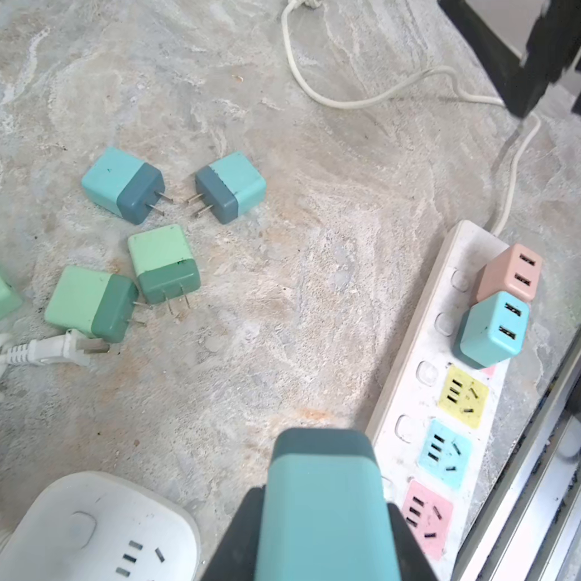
[INFO] distance from camera to the long power strip: 27.2 centimeters
[INFO] distance from camera to the teal adapter at x=493, y=329: 25.1 centimeters
[INFO] distance from camera to the teal plug: 6.5 centimeters
[INFO] distance from camera to the blue socket at x=442, y=455: 26.2 centimeters
[INFO] distance from camera to the pink socket at x=427, y=514: 24.6 centimeters
[INFO] distance from camera to the yellow socket at x=462, y=394: 28.0 centimeters
[INFO] the blue socket at x=442, y=455 - width: 3.6 centimeters
